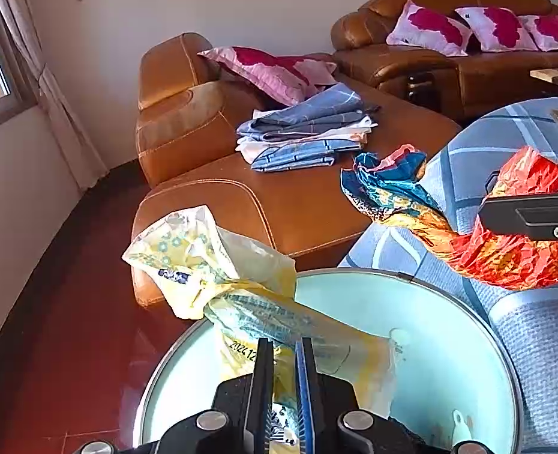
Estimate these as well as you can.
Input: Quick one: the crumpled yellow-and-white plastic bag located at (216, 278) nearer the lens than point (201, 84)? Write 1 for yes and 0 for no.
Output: 1
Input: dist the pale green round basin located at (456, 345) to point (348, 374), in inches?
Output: About 5 inches.
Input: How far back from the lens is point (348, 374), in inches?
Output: Somewhere near 5 inches.
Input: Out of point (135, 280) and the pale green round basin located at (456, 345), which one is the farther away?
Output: Point (135, 280) sits farther back.
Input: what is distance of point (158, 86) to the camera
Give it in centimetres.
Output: 130 centimetres or so.
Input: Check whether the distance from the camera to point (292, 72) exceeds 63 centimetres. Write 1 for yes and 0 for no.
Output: 1
